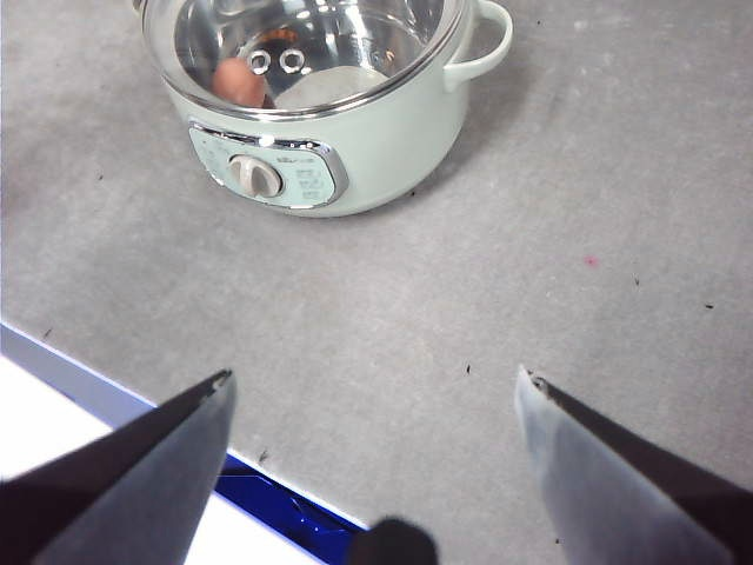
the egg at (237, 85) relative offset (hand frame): Left 4.6 inches / up 2.5 inches / forward 13.3 inches
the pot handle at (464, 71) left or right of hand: Right
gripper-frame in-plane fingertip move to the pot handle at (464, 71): Right 2.1 inches / up 2.9 inches
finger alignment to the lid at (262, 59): Left 4.2 inches / up 3.3 inches
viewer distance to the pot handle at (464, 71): 14.4 inches
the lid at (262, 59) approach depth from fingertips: 15.5 inches
